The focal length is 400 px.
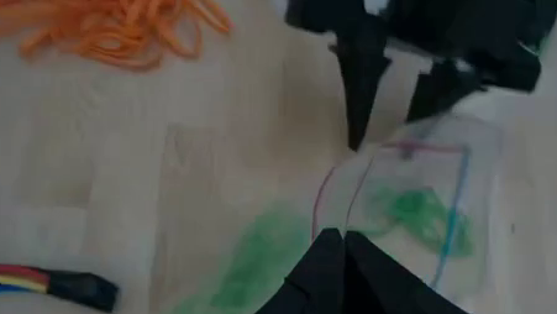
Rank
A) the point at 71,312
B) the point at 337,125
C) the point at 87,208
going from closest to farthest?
the point at 71,312 → the point at 87,208 → the point at 337,125

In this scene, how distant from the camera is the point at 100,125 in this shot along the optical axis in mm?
286

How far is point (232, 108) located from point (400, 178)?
0.497 ft

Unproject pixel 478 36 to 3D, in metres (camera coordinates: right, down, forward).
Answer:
(0.117, -0.070, 0.233)

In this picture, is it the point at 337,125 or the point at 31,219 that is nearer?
the point at 31,219

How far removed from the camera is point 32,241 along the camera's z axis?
25.3 cm

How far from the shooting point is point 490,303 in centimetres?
32.5

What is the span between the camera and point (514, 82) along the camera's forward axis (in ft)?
0.935

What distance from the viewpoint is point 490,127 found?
384mm

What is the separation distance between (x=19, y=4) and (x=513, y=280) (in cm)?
44.3

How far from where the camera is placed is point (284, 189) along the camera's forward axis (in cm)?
30.8

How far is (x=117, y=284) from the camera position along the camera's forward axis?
257 mm

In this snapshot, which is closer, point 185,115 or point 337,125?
point 185,115

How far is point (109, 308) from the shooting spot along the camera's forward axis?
9.54 inches

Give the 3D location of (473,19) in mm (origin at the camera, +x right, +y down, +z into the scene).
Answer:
(111, -78, 228)

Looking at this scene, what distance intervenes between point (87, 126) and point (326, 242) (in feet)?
0.794

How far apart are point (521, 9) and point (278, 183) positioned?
19.1 cm

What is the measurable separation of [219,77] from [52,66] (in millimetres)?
115

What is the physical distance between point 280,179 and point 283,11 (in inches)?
5.97

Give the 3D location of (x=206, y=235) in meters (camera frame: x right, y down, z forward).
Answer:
(-0.050, 0.055, 0.281)

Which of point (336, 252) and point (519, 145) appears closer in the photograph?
point (336, 252)

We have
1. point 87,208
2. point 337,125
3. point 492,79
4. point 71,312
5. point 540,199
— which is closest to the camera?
point 71,312

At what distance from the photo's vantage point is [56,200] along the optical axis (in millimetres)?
264
